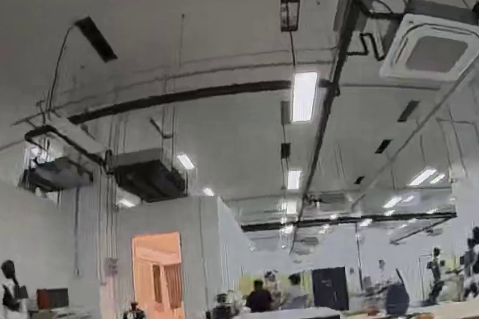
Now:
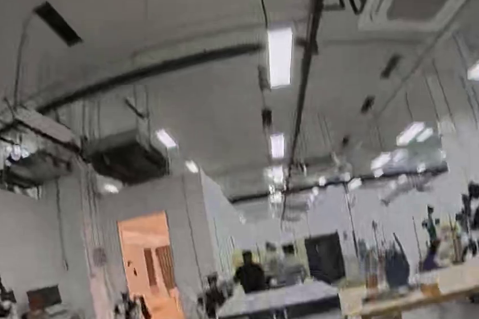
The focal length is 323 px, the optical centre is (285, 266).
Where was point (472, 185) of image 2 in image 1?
[477, 229]
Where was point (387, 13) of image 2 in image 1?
[407, 63]
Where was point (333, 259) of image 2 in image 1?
[337, 291]
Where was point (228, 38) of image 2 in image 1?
[256, 74]
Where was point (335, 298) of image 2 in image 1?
[337, 318]
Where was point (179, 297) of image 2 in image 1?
[184, 314]
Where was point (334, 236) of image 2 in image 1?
[340, 271]
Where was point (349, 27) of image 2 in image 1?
[370, 72]
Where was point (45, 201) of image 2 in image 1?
[64, 206]
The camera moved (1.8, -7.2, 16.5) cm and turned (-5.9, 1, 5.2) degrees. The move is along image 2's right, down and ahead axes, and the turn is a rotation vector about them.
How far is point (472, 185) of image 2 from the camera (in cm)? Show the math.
In image 1: (477, 229)
Lens distortion: too large to triangulate
Depth: about 378.5 cm
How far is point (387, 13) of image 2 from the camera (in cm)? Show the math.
In image 1: (407, 63)
Lens distortion: too large to triangulate
Depth: about 254.3 cm
